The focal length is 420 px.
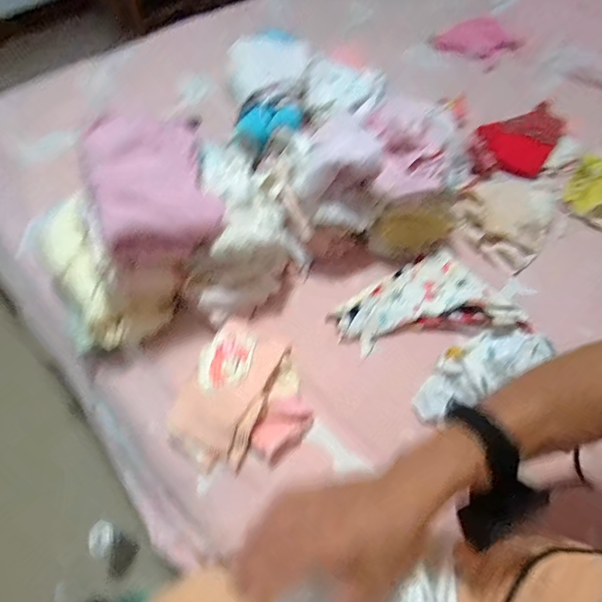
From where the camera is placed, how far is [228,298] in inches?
23.53

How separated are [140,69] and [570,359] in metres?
1.438

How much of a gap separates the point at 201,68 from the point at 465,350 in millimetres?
1316

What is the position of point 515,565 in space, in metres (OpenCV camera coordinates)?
(0.193, 0.237, 0.380)

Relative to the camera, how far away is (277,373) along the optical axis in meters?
0.573

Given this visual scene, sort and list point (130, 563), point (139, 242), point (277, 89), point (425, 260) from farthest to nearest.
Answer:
point (130, 563) > point (277, 89) > point (425, 260) > point (139, 242)

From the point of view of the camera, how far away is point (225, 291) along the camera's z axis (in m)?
0.596

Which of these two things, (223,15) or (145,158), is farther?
(223,15)

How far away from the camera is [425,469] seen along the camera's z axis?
1.033ft

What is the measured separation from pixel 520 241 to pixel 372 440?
1.301 ft

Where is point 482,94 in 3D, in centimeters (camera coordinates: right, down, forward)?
(46.3, -52.7, 108.1)

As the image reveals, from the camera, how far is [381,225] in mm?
651

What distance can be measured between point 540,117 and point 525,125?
1.17 inches

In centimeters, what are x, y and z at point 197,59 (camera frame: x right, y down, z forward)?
(-34.0, -79.6, 139.8)

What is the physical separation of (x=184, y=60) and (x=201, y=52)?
6.4 centimetres

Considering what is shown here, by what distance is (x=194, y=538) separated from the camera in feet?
1.749

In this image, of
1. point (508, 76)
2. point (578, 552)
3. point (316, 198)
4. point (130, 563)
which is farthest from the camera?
point (508, 76)

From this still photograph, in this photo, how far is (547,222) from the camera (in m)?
0.710

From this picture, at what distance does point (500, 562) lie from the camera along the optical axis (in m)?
0.384

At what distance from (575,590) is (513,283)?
417 millimetres

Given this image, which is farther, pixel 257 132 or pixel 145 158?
pixel 257 132

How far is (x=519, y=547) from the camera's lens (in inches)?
15.60

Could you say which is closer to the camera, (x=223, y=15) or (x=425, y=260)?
(x=425, y=260)
